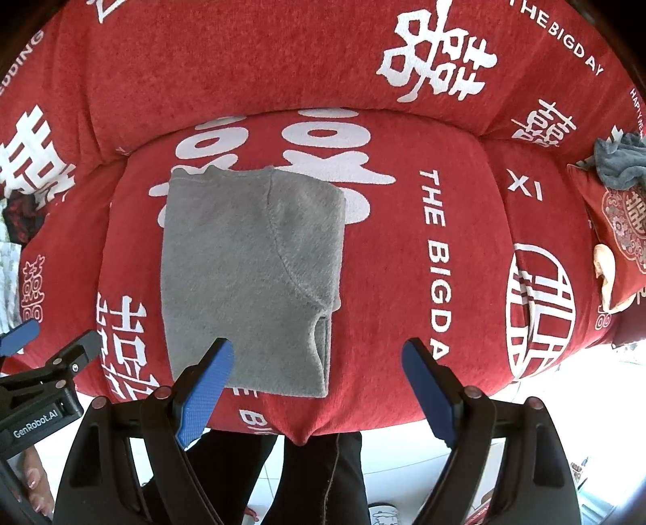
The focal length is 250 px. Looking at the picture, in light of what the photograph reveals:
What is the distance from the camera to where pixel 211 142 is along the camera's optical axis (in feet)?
1.198

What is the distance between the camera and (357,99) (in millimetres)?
332

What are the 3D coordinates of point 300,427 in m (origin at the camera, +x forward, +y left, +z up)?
(0.321, 0.026, -0.228)

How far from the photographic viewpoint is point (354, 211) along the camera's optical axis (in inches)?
13.23

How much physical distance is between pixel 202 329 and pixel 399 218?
0.981ft

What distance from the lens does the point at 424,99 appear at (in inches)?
12.10

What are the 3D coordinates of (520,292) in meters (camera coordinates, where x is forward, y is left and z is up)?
(0.341, -0.368, -0.031)

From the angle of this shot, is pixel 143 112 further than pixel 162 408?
Yes

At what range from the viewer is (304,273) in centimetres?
27.6

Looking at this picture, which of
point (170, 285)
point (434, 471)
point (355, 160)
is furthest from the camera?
point (434, 471)

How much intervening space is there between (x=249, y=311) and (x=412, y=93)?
0.402m

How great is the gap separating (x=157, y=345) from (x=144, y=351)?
1.36 inches

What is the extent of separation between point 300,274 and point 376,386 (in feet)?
0.606

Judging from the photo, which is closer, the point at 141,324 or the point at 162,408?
the point at 162,408

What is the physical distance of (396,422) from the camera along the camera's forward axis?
0.333 m

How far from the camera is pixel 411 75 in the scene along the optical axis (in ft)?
0.849

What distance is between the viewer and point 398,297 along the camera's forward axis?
31.9 centimetres
